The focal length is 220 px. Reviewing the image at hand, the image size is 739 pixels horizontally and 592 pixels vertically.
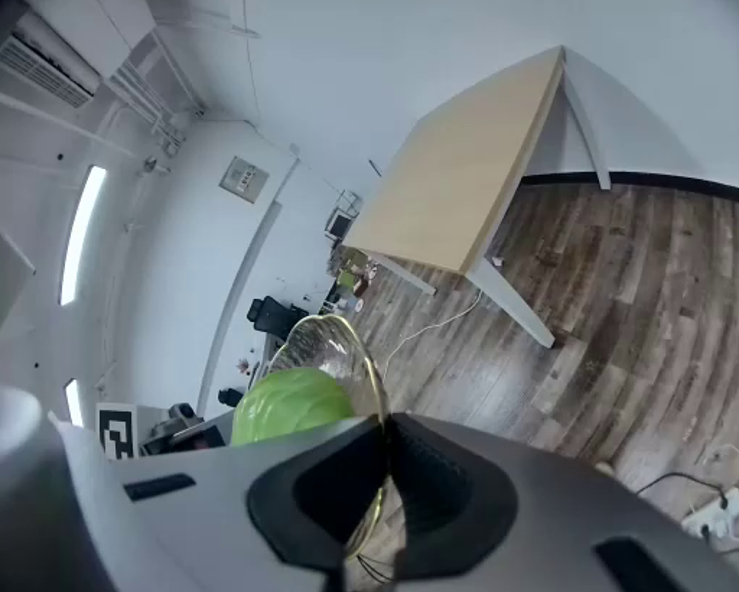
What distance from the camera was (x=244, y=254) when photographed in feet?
9.346

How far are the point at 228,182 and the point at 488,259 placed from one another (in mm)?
3202

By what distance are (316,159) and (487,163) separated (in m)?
2.790

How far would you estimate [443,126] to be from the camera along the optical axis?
0.830 m

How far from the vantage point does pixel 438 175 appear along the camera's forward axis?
656 millimetres

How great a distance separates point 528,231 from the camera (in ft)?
3.516

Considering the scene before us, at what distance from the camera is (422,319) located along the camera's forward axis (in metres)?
1.557

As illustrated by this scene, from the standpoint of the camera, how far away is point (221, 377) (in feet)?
10.280

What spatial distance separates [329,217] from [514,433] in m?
3.063

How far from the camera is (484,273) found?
466mm

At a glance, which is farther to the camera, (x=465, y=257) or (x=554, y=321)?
(x=554, y=321)

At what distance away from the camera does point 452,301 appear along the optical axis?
4.529 feet

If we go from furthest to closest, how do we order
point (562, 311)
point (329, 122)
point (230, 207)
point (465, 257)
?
point (230, 207) → point (329, 122) → point (562, 311) → point (465, 257)

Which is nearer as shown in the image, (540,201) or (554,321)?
(554,321)

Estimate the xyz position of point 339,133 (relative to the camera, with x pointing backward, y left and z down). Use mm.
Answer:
(-1878, 307, -1583)

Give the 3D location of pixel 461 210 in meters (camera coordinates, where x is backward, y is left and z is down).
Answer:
(-0.479, -0.215, -0.208)

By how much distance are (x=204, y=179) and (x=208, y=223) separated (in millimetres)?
589

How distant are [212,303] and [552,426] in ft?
12.361

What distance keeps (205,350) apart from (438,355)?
3.447m

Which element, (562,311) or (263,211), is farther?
(263,211)

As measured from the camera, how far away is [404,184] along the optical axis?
87.5 cm

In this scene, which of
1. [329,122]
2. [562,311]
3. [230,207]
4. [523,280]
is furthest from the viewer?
[230,207]

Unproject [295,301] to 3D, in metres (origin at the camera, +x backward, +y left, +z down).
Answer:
(-3.342, 1.163, 0.071)
